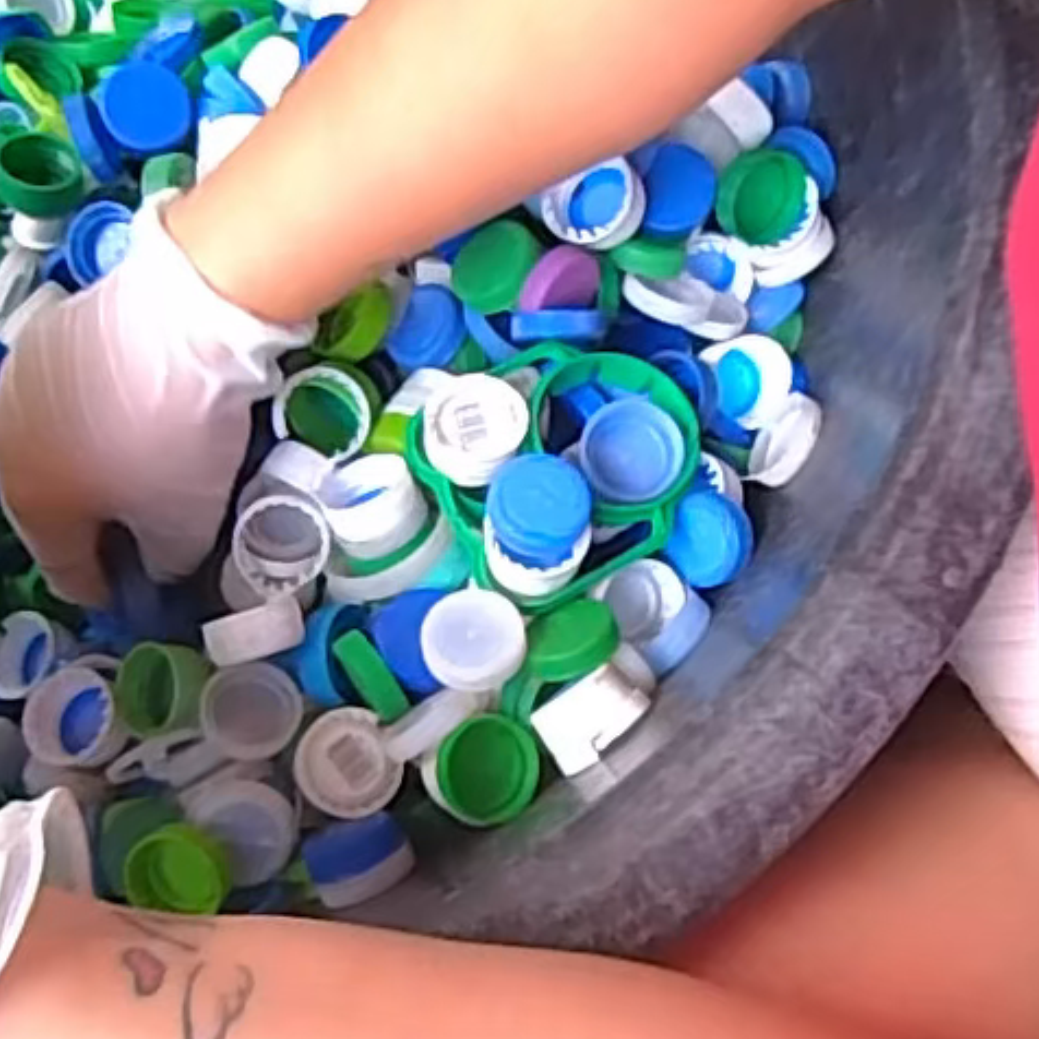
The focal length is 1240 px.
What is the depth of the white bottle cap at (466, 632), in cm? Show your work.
Edges: (471, 584), (471, 693)
Physical span ≈ 3.3 cm
Span in pixels = 693 − 584 = 109 px
Distance from the camera = focal length × physical span ÷ span in pixels = 1240 × 3.3 ÷ 109 = 37.5 cm
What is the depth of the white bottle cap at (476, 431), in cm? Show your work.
Edges: (478, 371), (478, 491)
Physical span ≈ 3.8 cm
Span in pixels = 491 − 371 = 120 px
Distance from the camera = focal length × physical span ÷ span in pixels = 1240 × 3.8 ÷ 120 = 39.3 cm
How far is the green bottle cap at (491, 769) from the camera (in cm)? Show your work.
Edges: (485, 709), (485, 830)
Physical span ≈ 3.6 cm
Span in pixels = 830 − 709 = 121 px
Distance from the camera = focal length × physical span ÷ span in pixels = 1240 × 3.6 ÷ 121 = 36.9 cm
